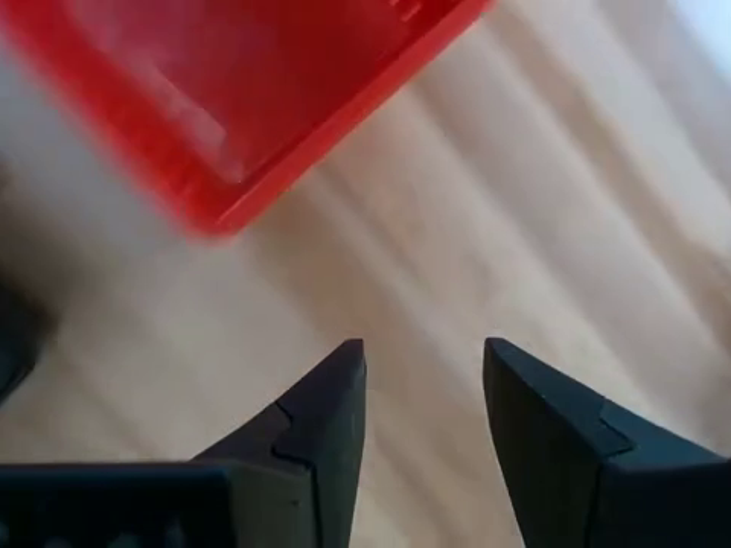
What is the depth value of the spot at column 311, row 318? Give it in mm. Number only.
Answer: 203
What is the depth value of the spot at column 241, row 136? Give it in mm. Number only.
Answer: 193
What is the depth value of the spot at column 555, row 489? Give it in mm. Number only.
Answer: 72
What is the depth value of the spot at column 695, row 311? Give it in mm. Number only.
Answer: 220
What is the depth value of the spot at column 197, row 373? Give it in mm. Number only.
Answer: 199
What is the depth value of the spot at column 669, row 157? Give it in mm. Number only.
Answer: 214
